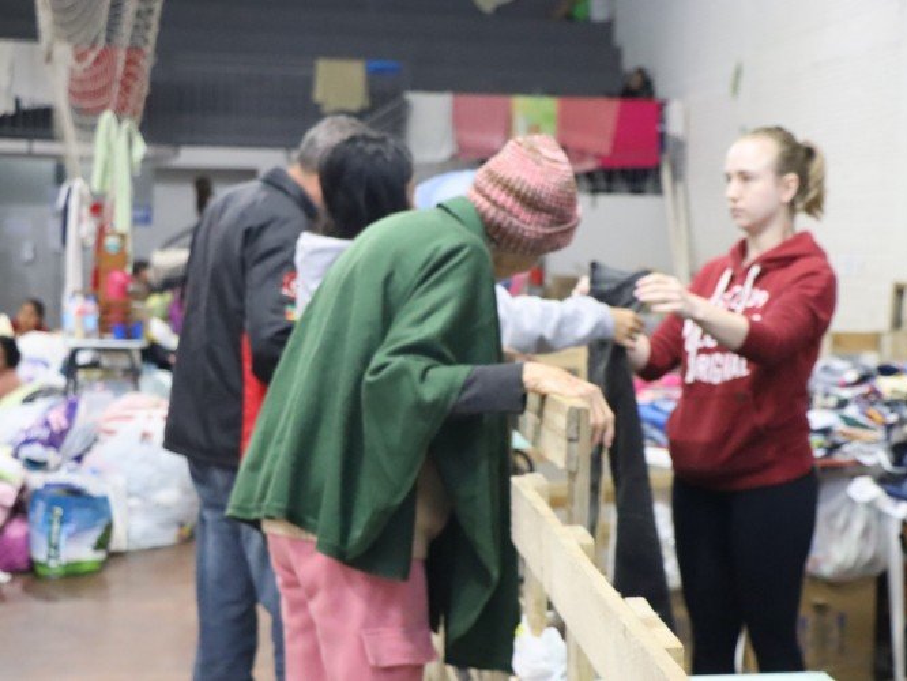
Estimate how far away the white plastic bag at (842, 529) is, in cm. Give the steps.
Opposite edges: (847, 477), (847, 582)
Physical size ≈ 29.3 cm
Apparent size = 582 - 477 = 105 px
Focal length ≈ 1310 px
Depth = focal length × physical size / apparent size = 1310 × 29.3 / 105 = 365.6 cm
